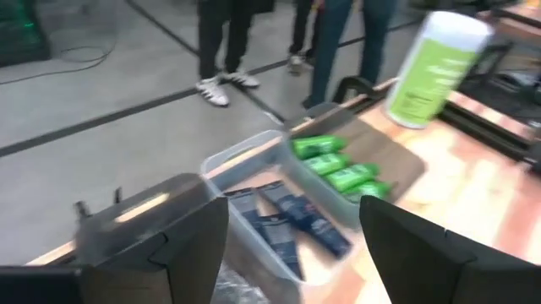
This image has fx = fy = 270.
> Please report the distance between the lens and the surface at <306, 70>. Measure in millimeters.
Approximately 2518 mm.
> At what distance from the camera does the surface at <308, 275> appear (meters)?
Somewhere near 0.340 m.
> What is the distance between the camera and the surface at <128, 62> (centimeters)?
Estimated at 221.2 cm.
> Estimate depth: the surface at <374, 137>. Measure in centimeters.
It's roughly 45.1 cm from the lens.
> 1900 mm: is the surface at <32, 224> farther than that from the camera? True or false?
false
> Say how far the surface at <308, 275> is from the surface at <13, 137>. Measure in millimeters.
They're about 1902 mm apart.
